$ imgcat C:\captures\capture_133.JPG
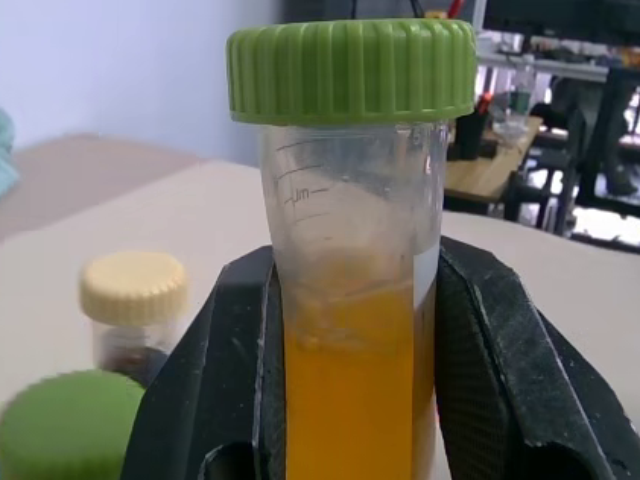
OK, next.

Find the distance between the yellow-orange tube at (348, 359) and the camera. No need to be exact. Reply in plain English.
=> Approximately 3 inches.
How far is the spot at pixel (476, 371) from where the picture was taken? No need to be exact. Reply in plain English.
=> I'd estimate 3 inches.
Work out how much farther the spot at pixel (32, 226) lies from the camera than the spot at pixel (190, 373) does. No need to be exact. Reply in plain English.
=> Around 17 inches, I think.
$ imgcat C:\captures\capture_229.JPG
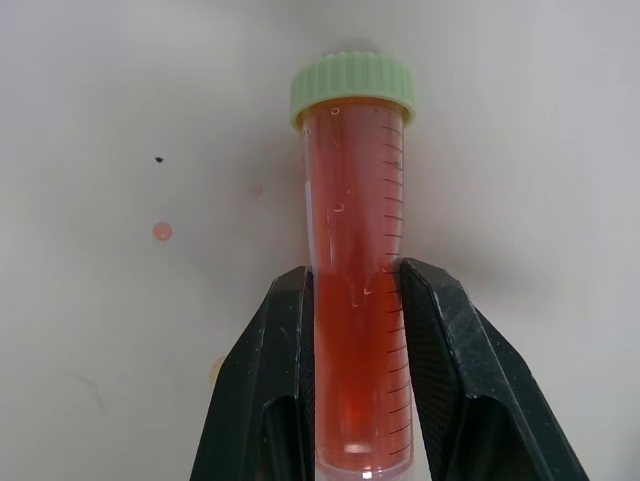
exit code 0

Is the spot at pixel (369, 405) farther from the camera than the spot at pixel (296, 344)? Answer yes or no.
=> Yes
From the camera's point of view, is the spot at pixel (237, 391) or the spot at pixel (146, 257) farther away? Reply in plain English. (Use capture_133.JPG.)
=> I think the spot at pixel (146, 257).
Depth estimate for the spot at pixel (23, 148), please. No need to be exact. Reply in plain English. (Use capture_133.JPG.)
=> Its depth is about 28 inches.
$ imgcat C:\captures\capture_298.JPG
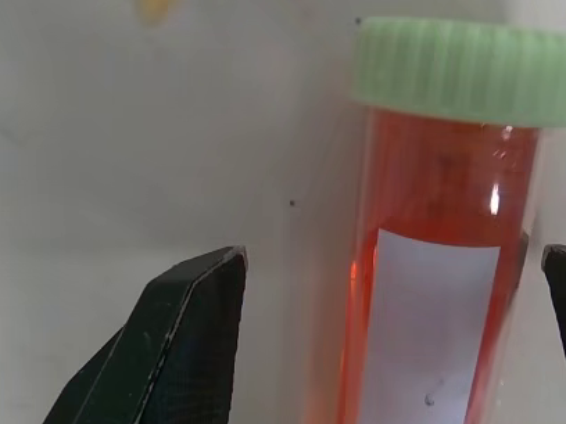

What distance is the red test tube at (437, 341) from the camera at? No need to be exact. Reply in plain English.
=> I'd say 4 inches.
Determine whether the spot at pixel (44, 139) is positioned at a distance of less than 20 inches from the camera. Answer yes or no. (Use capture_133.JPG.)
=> No
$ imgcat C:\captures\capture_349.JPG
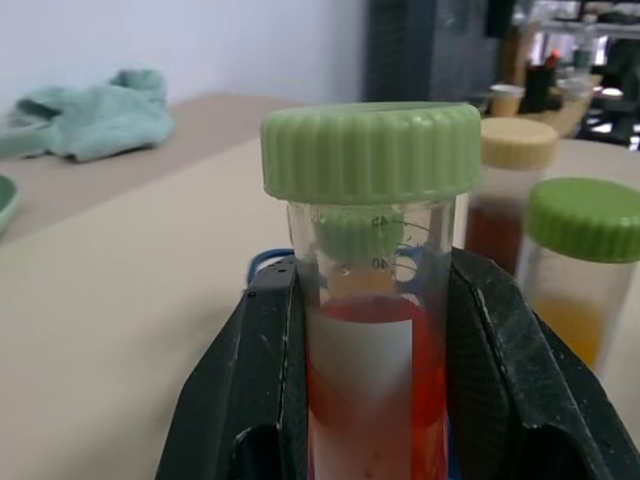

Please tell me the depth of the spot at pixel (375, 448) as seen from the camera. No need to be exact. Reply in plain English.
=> Roughly 3 inches.
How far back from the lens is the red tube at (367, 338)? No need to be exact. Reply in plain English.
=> About 3 inches.
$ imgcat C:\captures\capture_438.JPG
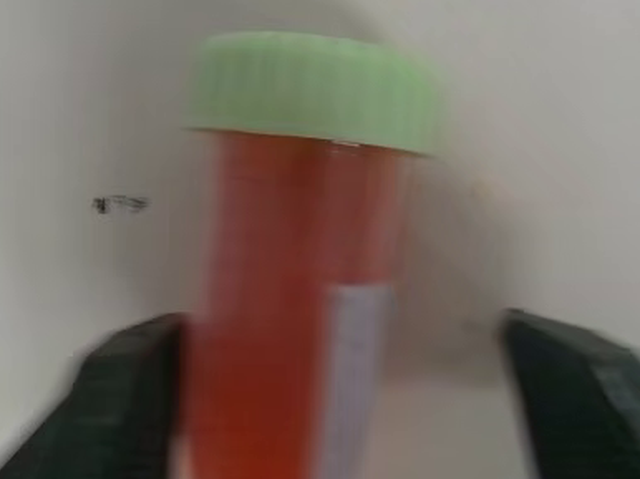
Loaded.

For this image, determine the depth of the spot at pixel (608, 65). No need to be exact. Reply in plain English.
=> Maybe 4 inches.
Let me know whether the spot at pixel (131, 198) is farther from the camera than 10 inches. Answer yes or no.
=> No
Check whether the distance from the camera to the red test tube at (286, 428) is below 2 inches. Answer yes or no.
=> No
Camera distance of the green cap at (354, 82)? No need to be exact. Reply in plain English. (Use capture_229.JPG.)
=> I'd estimate 4 inches.
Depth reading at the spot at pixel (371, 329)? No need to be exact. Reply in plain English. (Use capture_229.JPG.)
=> Somewhere near 4 inches.
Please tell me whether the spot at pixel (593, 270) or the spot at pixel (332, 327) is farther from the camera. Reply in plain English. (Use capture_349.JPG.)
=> Probably the spot at pixel (593, 270).
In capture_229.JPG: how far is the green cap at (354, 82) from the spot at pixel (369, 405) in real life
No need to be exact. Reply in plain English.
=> Estimated: 3 inches.
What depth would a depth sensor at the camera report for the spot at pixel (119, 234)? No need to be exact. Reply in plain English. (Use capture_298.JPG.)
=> It's roughly 5 inches from the lens.
